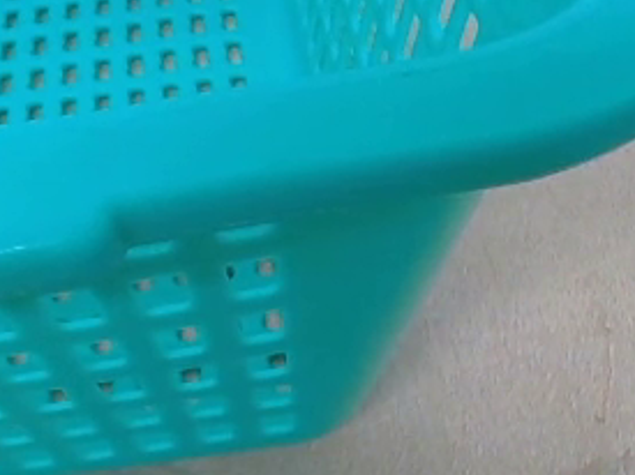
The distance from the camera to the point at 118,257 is 7.2 cm.
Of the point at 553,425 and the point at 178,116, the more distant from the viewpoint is the point at 553,425.
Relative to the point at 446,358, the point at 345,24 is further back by 2.9 cm.
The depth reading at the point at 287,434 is 16.3 cm.
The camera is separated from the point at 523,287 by 19.7 cm.
